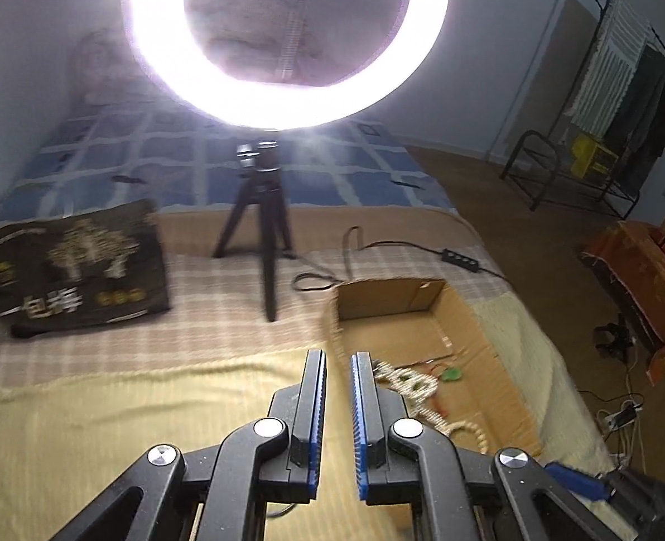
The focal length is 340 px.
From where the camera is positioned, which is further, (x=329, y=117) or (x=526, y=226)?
(x=526, y=226)

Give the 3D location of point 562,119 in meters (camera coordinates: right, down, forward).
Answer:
(1.244, -0.824, 1.428)

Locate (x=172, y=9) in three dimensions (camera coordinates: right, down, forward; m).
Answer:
(-0.116, -0.189, 0.175)

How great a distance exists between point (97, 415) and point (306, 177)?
0.57 metres

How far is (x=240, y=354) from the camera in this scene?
35.4 cm

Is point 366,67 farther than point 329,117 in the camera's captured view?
No

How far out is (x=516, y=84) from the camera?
164.4 centimetres

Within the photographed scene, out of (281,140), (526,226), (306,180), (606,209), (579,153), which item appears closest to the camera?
(306,180)

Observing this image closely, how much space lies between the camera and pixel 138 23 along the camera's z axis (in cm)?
16.8

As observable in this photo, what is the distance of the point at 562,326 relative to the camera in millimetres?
1037

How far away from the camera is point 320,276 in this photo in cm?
46.7

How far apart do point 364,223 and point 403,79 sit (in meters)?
0.31

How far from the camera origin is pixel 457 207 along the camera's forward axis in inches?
56.85

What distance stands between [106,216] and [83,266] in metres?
0.06

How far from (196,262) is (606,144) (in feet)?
7.97

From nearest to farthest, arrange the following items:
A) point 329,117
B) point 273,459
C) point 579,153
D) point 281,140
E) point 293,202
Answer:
point 273,459 → point 329,117 → point 293,202 → point 281,140 → point 579,153

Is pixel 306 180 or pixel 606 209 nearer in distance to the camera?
pixel 306 180

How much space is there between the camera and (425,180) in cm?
80.1

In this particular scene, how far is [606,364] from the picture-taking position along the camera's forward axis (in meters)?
0.94

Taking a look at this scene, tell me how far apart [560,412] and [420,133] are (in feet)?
5.69

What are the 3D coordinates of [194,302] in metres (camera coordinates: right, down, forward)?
(-0.166, 0.039, 0.390)

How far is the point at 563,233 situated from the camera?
5.200 ft

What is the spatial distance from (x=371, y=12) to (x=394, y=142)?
29.94 inches
